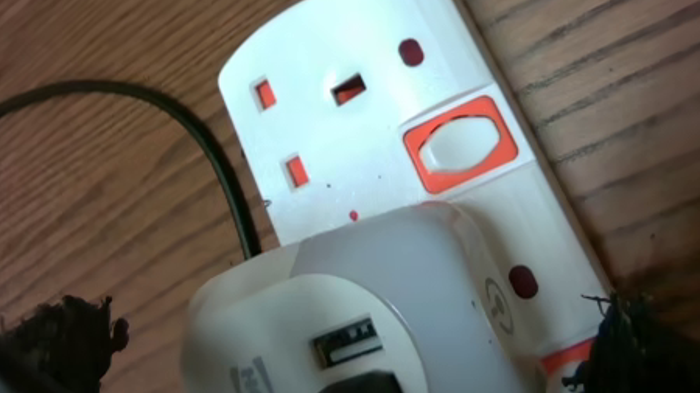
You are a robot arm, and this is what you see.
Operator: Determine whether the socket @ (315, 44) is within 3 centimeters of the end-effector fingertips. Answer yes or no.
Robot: no
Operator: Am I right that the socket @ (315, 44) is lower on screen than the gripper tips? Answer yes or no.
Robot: no
